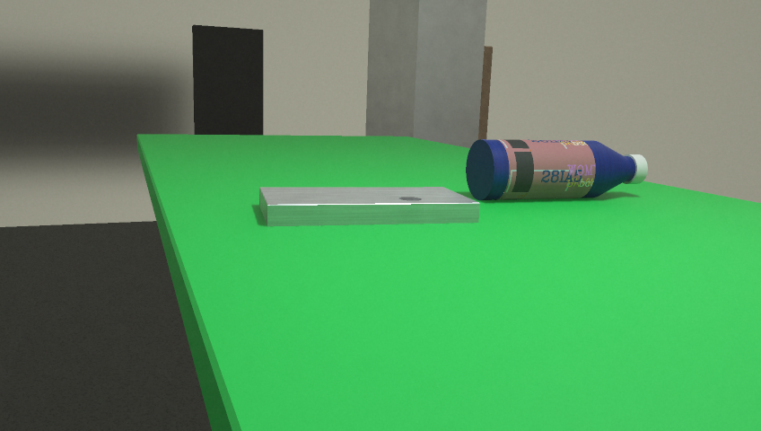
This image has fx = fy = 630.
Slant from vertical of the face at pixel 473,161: 0 degrees
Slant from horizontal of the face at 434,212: 90 degrees
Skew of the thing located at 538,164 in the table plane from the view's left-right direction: 19 degrees
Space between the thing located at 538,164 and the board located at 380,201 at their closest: 4.3 cm
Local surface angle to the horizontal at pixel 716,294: 0 degrees
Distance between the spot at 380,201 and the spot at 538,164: 18.1 cm
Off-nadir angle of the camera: 79 degrees
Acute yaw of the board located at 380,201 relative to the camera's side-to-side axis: 15 degrees
